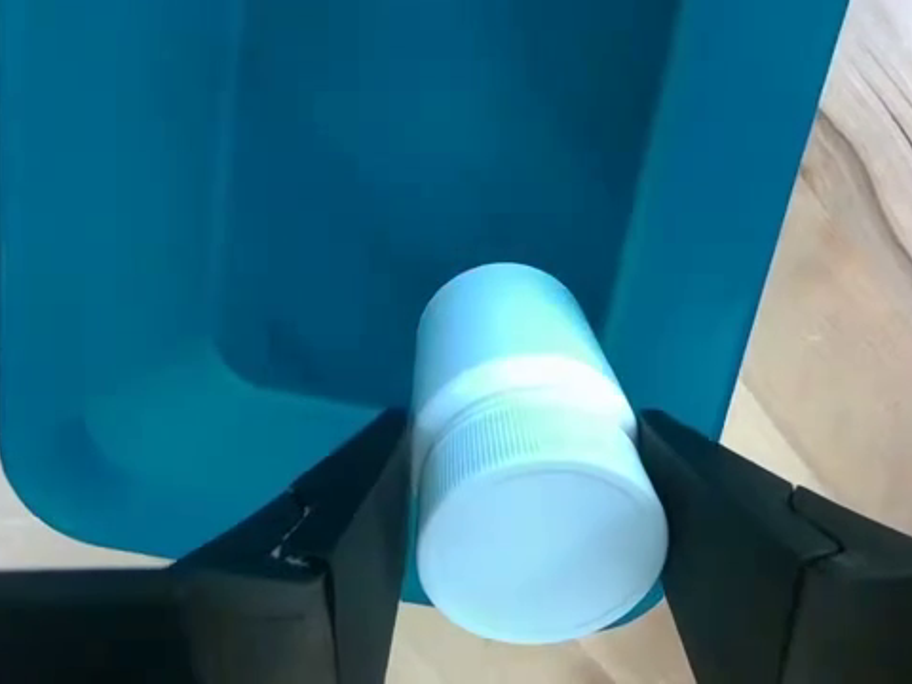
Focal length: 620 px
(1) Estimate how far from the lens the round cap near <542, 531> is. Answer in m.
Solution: The camera is 0.084 m from the round cap near <542, 531>.
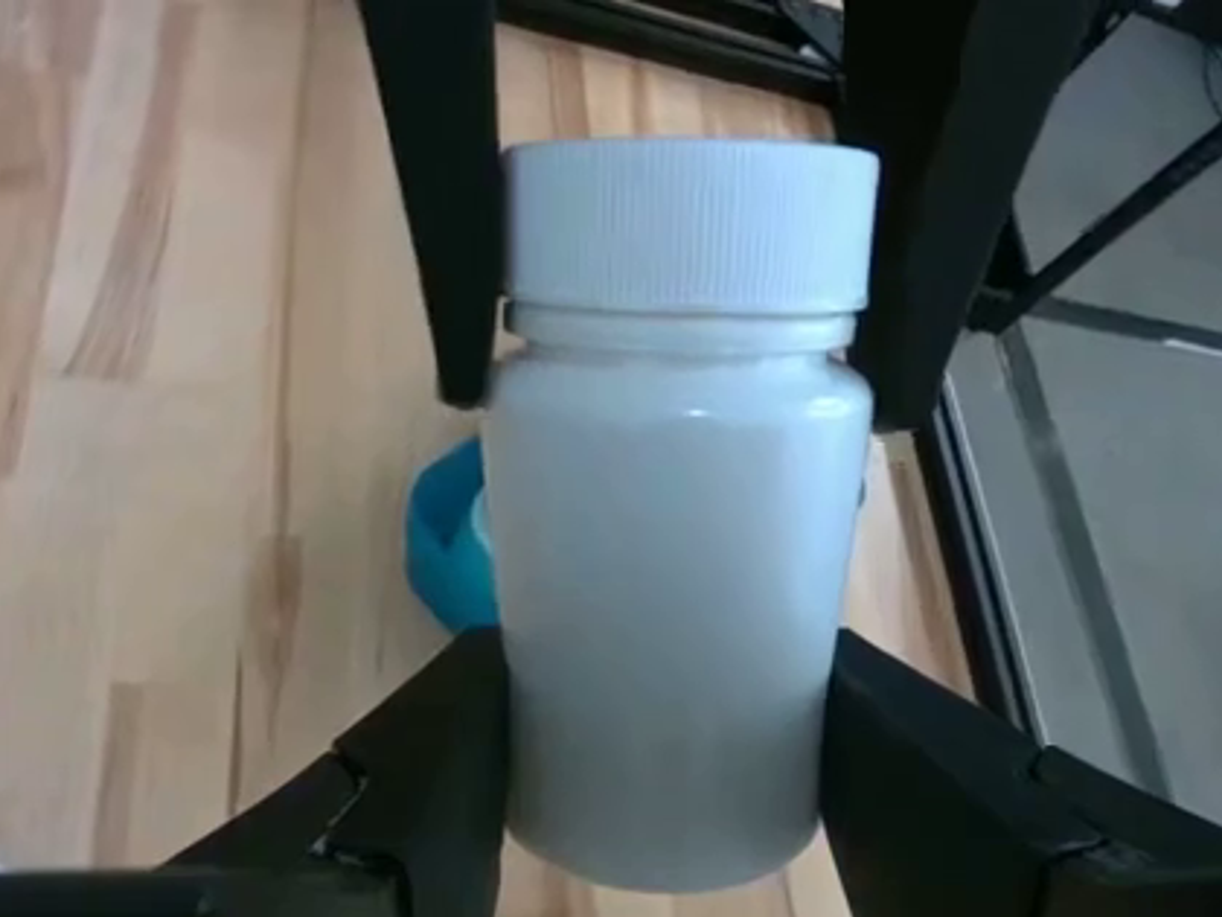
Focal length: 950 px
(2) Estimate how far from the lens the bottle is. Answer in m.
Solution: The camera is 0.078 m from the bottle.
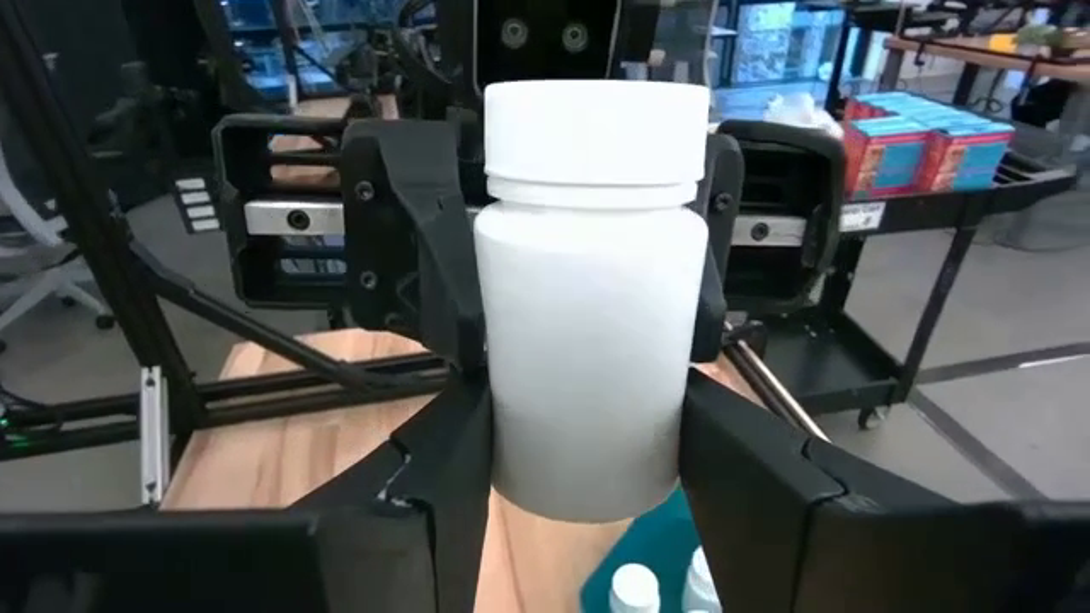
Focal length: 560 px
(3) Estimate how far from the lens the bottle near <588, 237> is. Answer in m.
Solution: The camera is 0.079 m from the bottle near <588, 237>.
